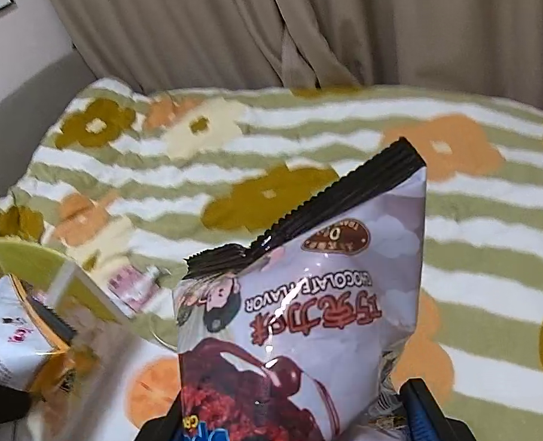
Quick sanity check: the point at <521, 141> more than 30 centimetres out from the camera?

yes

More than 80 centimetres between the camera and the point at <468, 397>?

no

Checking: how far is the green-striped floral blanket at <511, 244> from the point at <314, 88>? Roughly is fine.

roughly 72 centimetres

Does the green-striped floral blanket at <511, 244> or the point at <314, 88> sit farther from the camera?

Probably the point at <314, 88>.

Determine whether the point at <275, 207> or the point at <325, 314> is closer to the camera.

The point at <325, 314>, by the look of it.

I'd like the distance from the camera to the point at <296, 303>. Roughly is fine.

Close to 8 centimetres.

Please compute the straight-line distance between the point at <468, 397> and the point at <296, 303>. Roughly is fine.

It's about 41 centimetres.

